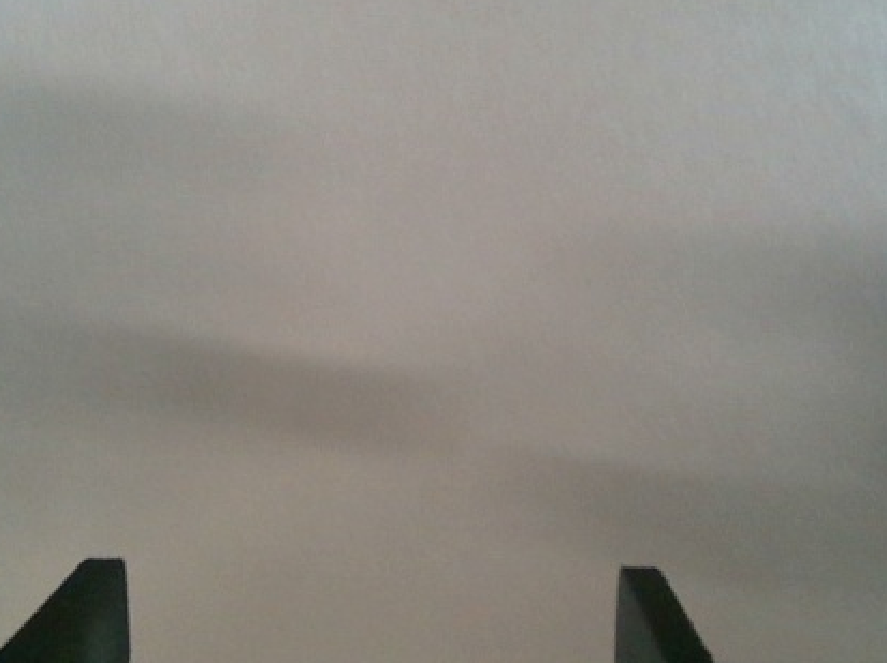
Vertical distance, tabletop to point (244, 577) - 0 centimetres
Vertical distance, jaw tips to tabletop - 12 centimetres
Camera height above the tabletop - 27 centimetres
